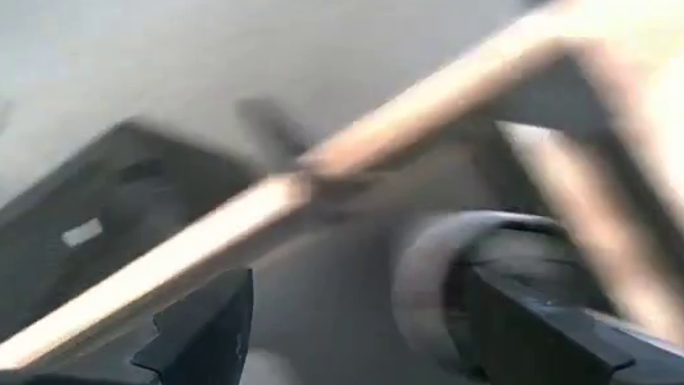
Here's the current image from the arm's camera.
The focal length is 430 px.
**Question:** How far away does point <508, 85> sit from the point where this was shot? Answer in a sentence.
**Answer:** Its depth is about 26.8cm.

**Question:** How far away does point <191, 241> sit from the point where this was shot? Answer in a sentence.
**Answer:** Its depth is about 29.3cm.

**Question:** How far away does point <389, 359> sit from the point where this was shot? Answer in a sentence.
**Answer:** Its depth is about 28.9cm.

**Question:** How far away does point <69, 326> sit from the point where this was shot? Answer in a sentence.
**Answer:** Its depth is about 30.2cm.

